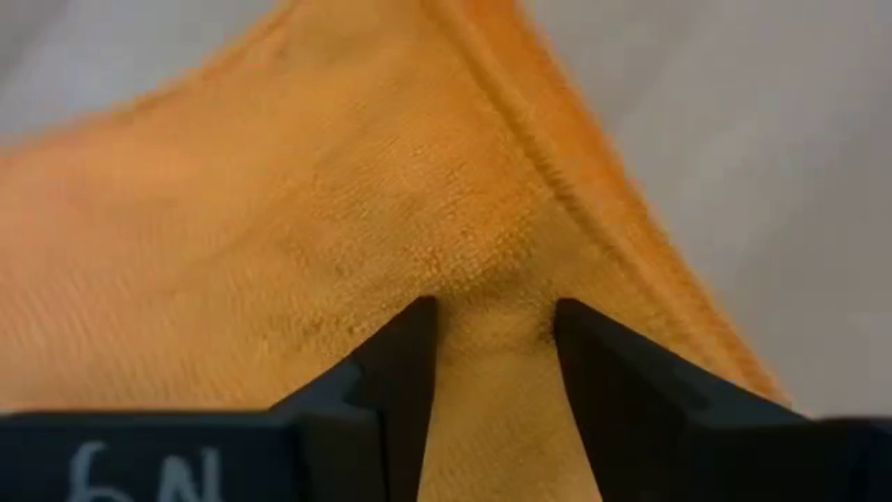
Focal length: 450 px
Right or left: which way to slide the gripper toward the cloth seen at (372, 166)?

left

depth from camera for the cloth
I need it in mm.

116 mm

Give the vertical distance between the gripper's pointing direction and the cloth in the hand-mounted camera view. I need it in mm.

up 35 mm

